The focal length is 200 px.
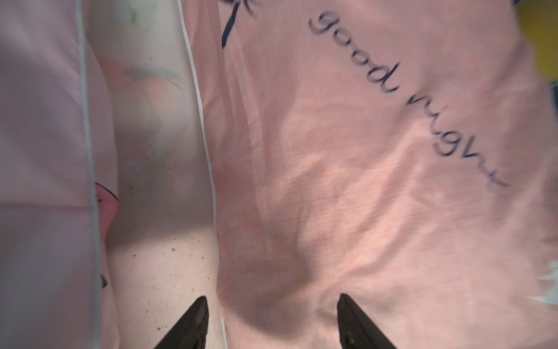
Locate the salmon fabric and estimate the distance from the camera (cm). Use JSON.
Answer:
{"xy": [361, 180], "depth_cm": 11.8}

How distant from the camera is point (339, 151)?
4.71 inches

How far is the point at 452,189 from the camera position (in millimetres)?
124

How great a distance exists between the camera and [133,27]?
0.194 meters

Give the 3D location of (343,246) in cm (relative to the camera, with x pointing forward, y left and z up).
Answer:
(11.4, -4.0, -3.6)

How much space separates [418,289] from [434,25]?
0.184 meters

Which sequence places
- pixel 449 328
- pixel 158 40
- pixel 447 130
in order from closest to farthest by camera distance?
pixel 449 328 < pixel 447 130 < pixel 158 40

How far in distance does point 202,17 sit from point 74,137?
0.422ft

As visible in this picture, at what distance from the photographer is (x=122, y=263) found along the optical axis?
16.3cm

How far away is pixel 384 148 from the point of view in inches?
4.85

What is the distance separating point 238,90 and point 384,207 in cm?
12.2

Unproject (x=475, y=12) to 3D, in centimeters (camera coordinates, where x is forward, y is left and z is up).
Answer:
(16.8, -17.3, 13.5)

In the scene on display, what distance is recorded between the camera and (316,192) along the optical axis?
117 millimetres

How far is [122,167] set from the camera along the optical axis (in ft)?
0.571

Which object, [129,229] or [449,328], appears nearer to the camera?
[449,328]

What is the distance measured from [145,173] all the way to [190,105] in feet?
0.244

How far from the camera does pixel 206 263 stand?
0.580ft

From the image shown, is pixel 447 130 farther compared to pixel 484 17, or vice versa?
pixel 484 17
